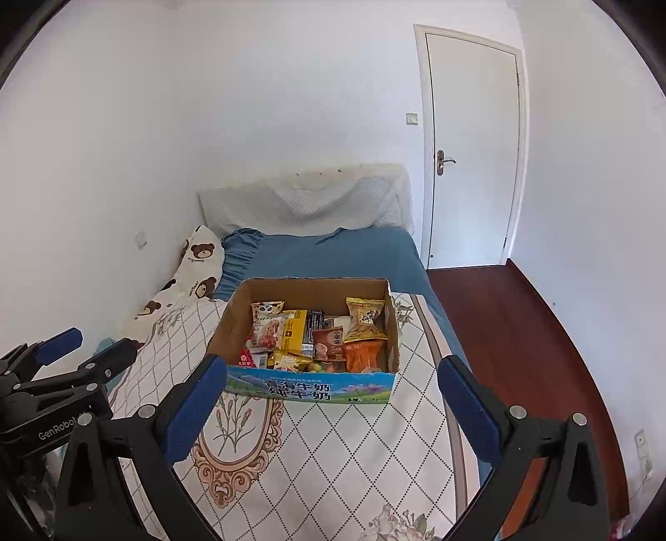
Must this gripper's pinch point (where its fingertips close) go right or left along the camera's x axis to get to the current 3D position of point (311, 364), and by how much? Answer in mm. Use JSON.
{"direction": "left", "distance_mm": 40}

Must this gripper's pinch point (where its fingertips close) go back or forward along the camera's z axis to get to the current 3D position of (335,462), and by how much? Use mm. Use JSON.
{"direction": "forward", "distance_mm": 214}

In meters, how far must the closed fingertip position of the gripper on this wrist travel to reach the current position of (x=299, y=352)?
0.396

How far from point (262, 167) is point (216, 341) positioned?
1.556 metres

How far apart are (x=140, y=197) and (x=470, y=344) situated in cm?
219.8

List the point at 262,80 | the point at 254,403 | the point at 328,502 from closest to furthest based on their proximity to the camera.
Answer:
the point at 328,502 → the point at 254,403 → the point at 262,80

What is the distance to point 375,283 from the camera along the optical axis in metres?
0.569

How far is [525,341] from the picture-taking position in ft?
4.416

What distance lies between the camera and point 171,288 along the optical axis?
1.301m

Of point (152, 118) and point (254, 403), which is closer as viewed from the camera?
point (254, 403)

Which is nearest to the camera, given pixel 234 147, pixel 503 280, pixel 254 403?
pixel 254 403

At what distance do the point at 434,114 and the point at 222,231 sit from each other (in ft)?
5.907

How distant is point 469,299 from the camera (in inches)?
69.10

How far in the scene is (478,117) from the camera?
135.4 cm

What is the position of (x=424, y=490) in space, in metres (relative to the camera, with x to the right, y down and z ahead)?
(0.148, 0.332, 0.287)

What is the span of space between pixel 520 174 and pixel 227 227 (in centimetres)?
241.7

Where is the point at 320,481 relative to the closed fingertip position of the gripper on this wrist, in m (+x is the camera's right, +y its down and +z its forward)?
(-0.019, 0.282, 0.190)

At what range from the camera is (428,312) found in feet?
2.060

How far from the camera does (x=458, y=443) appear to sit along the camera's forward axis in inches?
13.01

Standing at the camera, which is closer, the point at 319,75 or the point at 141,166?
the point at 141,166

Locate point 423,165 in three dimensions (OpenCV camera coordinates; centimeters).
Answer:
(65.8, -83.6, 162.5)

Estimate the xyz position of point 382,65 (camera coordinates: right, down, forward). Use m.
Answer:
(0.334, -1.424, 1.222)

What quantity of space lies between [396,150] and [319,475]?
1809 mm

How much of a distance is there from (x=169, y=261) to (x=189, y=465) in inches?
55.21

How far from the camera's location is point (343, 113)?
1.444 meters

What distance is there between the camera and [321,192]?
1.693 metres
